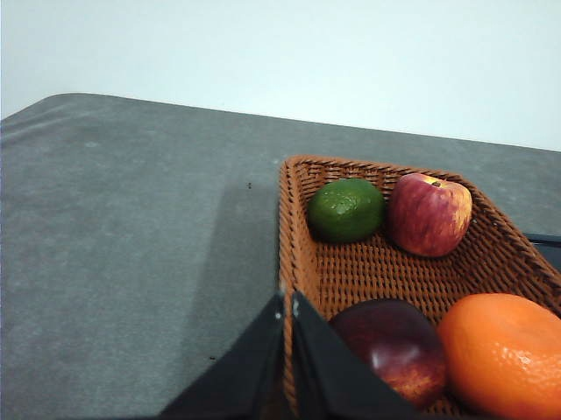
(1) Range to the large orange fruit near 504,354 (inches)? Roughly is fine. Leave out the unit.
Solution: 8
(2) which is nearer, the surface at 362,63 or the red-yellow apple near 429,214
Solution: red-yellow apple near 429,214
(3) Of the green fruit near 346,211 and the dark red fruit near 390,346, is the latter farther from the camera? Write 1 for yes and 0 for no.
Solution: 0
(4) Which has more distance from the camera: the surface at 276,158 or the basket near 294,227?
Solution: surface at 276,158
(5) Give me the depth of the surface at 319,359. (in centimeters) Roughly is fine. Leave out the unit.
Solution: 9
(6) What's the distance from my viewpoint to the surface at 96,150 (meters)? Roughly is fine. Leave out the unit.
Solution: 0.51
